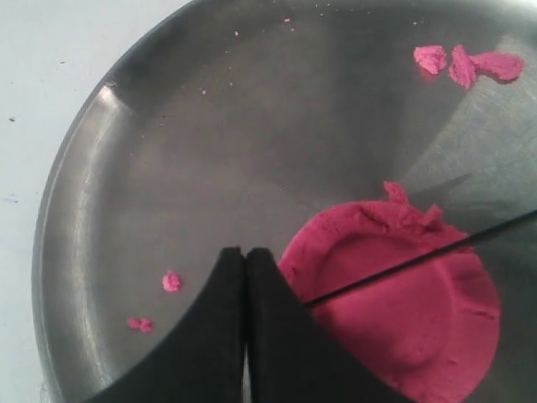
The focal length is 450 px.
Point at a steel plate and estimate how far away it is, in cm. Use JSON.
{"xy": [244, 120], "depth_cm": 20.6}
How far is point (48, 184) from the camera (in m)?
0.18
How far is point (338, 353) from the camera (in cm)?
7.2
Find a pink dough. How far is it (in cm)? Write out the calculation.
Pixel: (429, 56)
Opposite edges: (415, 60), (445, 60)
Size in pixels = 445 - 415 = 30 px
Actual size ~ 1.3 cm
Distance = focal length * actual size / size in pixels = 450 * 1.3 / 30 = 19.5 cm
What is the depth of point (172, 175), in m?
0.20
